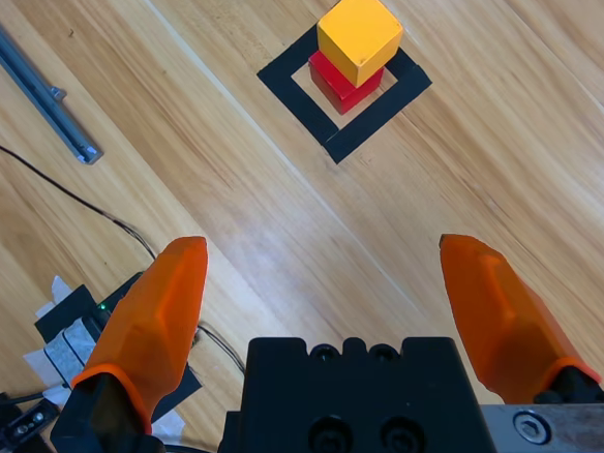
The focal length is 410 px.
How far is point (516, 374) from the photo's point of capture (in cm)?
10.2

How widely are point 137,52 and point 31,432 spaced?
32.8cm

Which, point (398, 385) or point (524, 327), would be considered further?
point (524, 327)

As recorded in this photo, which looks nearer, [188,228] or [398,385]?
[398,385]

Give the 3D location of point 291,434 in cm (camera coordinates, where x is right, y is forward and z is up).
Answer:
(-0.2, 6.5, -3.3)

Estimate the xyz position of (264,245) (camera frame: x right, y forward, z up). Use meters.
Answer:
(-0.031, 0.335, -0.016)

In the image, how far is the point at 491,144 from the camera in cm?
32.2

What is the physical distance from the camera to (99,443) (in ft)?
0.244

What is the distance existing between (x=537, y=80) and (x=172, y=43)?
304mm

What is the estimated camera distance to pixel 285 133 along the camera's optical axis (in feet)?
1.101

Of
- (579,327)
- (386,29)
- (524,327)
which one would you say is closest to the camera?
(524,327)

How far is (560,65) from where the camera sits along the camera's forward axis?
319 millimetres

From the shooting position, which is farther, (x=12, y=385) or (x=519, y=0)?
(x=12, y=385)

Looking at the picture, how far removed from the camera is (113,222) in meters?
0.345

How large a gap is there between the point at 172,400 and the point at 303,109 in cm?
26.6

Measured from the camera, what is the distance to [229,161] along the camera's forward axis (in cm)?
33.9

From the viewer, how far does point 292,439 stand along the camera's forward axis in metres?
0.064

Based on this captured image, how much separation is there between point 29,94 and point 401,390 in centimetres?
38.7

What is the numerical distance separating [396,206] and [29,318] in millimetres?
326

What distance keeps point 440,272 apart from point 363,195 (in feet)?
0.285

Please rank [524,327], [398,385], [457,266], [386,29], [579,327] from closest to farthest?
[398,385]
[524,327]
[457,266]
[386,29]
[579,327]

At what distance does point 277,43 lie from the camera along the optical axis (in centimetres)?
33.8

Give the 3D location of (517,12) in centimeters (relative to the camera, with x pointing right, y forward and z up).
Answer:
(17.5, 32.3, 17.3)
